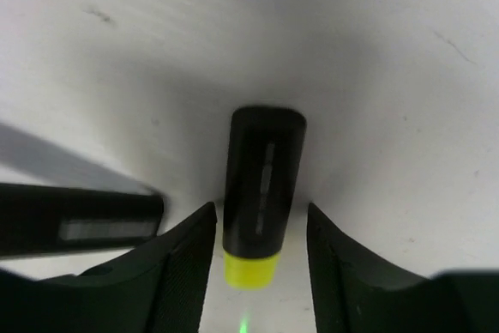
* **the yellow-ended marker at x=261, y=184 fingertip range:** 0.035 m
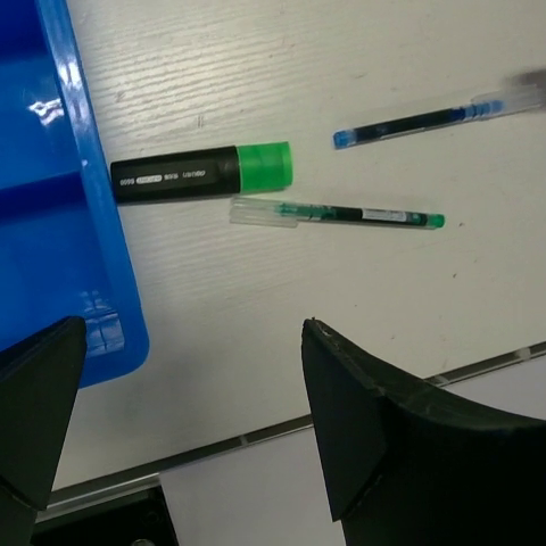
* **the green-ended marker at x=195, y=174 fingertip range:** 0.129 m
